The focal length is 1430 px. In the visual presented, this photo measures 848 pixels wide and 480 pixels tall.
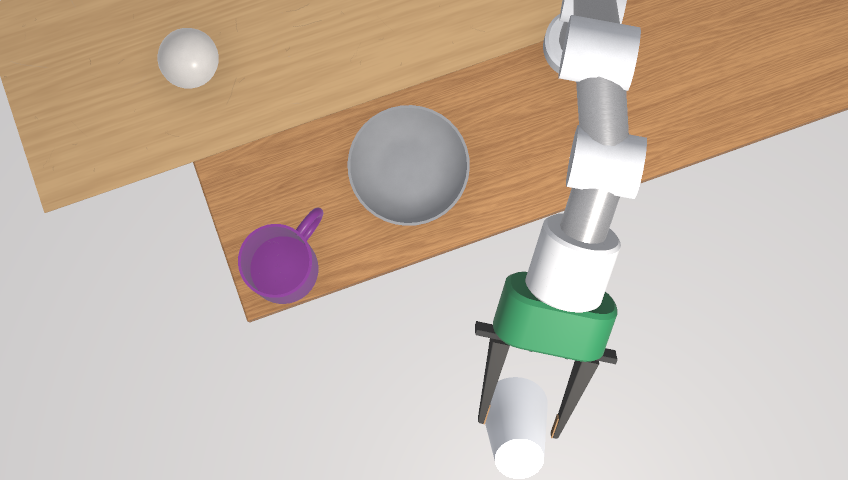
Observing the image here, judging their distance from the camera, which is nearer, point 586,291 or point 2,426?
point 586,291

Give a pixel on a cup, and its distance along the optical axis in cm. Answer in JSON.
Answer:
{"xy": [517, 427], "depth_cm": 133.8}

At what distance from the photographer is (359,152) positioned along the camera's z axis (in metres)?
1.58

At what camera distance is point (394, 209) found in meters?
1.58

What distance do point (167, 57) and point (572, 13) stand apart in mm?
449

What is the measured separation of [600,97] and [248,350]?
109.8 centimetres

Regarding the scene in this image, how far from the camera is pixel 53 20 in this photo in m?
1.62

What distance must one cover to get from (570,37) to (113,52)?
0.64 m

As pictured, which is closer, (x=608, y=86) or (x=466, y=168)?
(x=608, y=86)

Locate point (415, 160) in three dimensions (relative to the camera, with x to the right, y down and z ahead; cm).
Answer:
(-0.9, -8.9, 160.0)

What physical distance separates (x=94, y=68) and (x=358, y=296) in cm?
69.6

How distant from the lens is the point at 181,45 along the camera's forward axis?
1550 millimetres

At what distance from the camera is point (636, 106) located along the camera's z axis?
161.1 centimetres

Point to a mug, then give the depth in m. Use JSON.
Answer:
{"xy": [280, 260], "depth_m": 1.587}

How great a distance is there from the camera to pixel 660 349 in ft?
7.16

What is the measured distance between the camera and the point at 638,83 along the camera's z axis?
1.61m

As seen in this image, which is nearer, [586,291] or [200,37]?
[586,291]

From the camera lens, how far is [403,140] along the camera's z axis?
5.258 feet

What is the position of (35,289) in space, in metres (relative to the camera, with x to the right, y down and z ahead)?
(-0.596, 0.076, 2.195)
